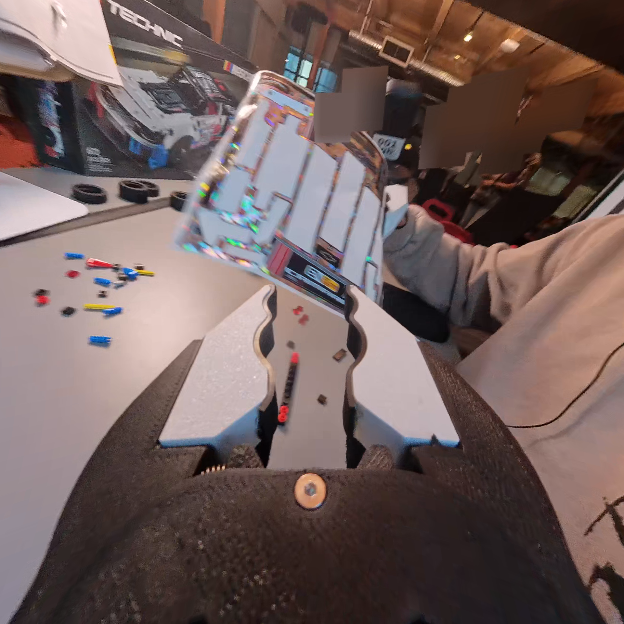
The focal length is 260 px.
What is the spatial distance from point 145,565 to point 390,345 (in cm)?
7.9

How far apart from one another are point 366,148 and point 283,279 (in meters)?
0.15

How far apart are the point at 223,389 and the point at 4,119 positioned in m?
2.29

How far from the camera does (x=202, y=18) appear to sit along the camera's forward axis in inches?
121.52

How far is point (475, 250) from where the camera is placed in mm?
448

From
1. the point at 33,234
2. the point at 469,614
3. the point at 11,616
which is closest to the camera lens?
the point at 469,614

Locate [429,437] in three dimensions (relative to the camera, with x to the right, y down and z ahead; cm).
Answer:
(2.8, 3.1, 6.4)

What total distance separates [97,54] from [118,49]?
6.6cm

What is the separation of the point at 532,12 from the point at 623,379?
4.36 metres

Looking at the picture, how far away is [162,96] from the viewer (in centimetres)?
48.4

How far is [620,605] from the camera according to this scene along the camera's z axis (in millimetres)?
158

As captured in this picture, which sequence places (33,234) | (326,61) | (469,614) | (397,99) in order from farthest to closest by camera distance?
(326,61) > (33,234) > (397,99) > (469,614)

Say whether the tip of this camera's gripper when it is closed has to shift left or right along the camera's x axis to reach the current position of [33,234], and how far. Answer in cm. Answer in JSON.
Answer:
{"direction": "left", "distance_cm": 32.4}

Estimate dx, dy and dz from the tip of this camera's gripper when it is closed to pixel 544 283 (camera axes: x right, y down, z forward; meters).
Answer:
(0.323, -0.025, 0.210)

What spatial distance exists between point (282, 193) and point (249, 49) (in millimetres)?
6041

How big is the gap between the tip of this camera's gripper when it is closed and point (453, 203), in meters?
4.88

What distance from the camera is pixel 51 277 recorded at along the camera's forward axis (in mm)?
267

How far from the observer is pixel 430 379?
0.08 m

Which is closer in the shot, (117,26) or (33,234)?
(33,234)

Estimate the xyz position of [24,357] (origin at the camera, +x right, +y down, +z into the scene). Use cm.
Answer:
(-22.1, 3.5, 20.2)

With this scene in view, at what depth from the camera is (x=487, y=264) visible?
0.43 metres

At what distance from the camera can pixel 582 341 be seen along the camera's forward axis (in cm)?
25.6

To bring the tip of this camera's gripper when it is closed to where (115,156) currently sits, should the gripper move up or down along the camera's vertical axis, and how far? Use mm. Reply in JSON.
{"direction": "up", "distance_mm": 268}

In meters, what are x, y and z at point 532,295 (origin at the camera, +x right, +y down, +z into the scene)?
(0.313, -0.024, 0.371)

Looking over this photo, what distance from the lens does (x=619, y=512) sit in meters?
0.18

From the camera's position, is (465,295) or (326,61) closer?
(465,295)
